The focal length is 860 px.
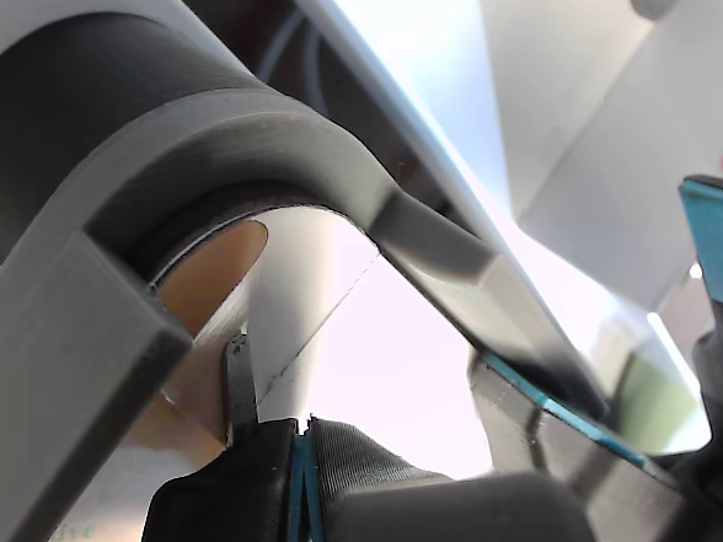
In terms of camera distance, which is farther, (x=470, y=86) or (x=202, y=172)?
(x=470, y=86)

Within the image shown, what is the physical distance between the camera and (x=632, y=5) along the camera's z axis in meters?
0.33

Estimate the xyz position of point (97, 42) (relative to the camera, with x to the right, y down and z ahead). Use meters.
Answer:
(-0.044, -0.038, 0.130)

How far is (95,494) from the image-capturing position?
0.365ft

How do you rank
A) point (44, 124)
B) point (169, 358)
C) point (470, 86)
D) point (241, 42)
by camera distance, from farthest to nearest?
point (470, 86) → point (241, 42) → point (44, 124) → point (169, 358)

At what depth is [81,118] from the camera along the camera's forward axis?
11.2 centimetres

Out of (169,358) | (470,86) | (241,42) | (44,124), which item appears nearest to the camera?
(169,358)

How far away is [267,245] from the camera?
0.364ft

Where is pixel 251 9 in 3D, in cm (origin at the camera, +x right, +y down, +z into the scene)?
(-3.0, -7.1, 21.7)

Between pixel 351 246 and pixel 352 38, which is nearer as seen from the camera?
pixel 351 246

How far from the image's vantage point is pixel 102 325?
8.8 cm

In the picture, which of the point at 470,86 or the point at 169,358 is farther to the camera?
the point at 470,86

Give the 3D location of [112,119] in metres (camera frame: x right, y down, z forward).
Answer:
(-0.034, -0.021, 0.109)

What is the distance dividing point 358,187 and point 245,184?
2.2cm

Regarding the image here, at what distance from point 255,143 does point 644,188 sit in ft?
0.83

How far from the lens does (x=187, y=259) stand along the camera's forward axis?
10.2 centimetres

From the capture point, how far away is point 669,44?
1.117 feet

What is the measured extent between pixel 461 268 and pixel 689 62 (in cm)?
25.9

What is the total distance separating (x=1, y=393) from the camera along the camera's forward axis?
0.09 meters

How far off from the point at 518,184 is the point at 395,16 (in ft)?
0.36

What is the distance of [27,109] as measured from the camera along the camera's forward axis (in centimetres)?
12.0

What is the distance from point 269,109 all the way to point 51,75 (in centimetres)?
4.1

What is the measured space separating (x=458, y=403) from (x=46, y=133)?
10.0cm
